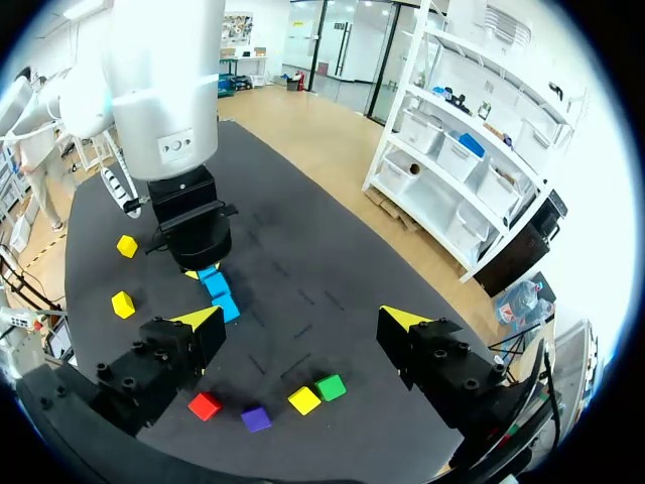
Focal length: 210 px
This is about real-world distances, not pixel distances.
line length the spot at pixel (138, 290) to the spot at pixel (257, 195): 33 centimeters
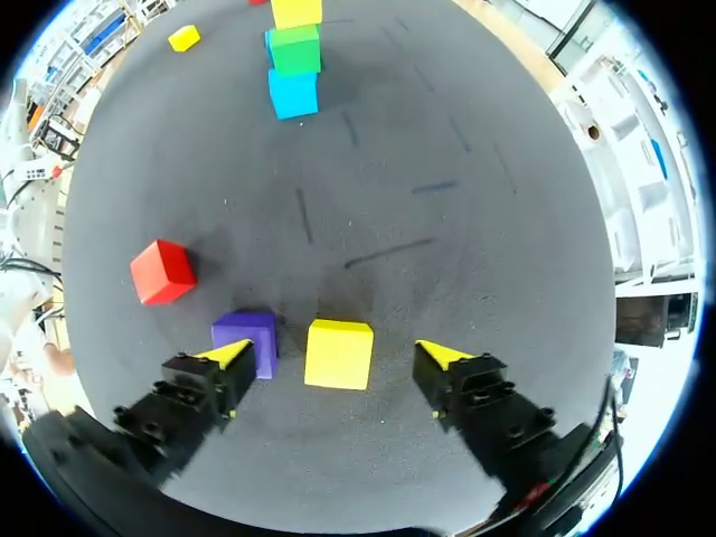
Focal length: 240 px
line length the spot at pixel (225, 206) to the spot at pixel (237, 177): 2 centimeters
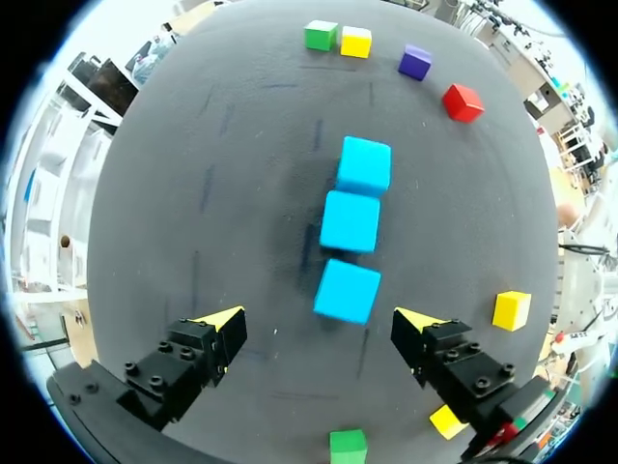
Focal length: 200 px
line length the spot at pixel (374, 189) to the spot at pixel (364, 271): 5 centimeters
